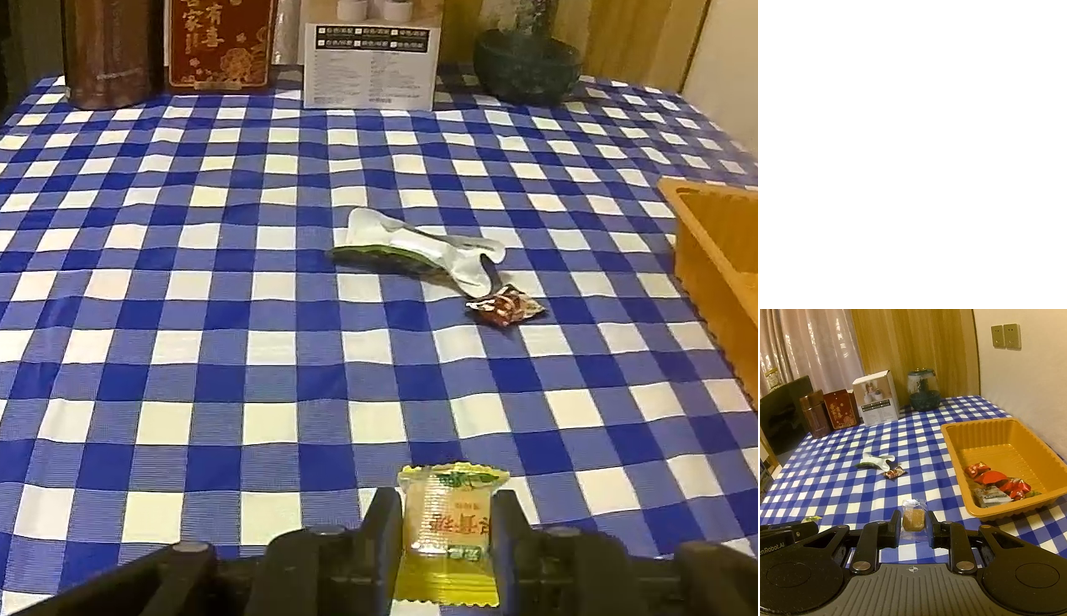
The camera depth at the red box seen at [223, 16] is 576 mm.
When the brown canister seen at [114, 24] and the white-green pouch seen at [420, 246] are compared by camera distance, the farther is the brown canister.
Of the spot at [626, 84] and the spot at [332, 25], the camera is closer to the spot at [332, 25].
The distance from the yellow-green wrapped candy seen at [451, 528] to the brown canister seen at [114, 24] is 601 mm.
Between the small red-brown candy seen at [505, 306] and the white box seen at [377, 28], the greater distance from the camera belongs to the white box.
In camera coordinates, the spot at [672, 133] has a depth of 675 mm.
Subtracting the depth of the spot at [16, 591] from that of the spot at [375, 149] gives 336 mm.
